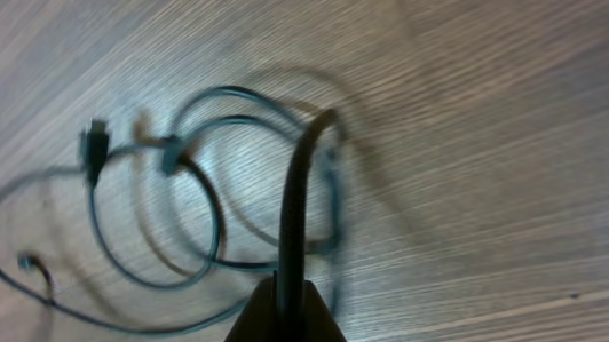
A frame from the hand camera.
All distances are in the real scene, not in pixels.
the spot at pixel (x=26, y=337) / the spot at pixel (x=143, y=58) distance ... 362 millimeters.
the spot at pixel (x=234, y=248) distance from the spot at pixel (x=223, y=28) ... 157 millimeters.
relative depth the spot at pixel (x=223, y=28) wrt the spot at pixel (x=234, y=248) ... -38 millimeters.
